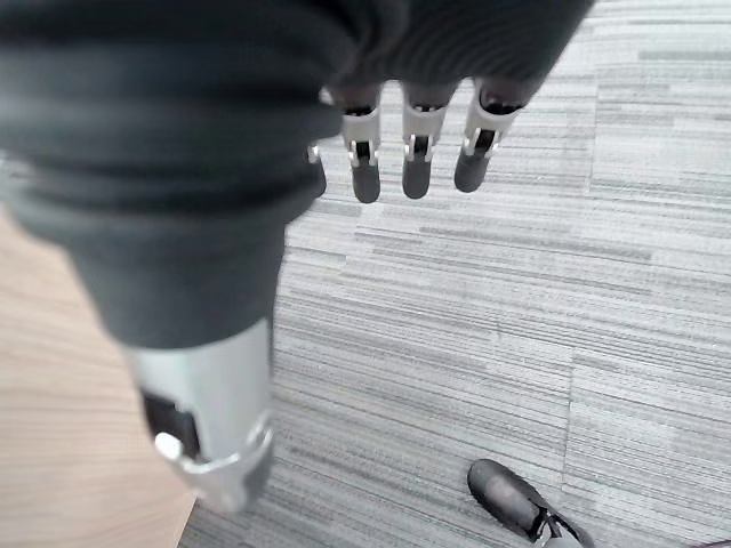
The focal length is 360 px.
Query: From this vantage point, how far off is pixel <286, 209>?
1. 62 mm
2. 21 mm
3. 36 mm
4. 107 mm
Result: 1
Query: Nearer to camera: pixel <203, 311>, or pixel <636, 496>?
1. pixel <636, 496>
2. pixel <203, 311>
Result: 2
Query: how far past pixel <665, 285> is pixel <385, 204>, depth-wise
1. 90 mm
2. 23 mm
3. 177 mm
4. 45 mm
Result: 3
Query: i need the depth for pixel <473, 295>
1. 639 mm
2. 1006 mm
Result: 1
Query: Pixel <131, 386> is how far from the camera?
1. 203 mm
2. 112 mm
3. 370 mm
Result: 3
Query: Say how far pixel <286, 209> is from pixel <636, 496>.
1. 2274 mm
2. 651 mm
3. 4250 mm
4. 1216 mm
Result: 2
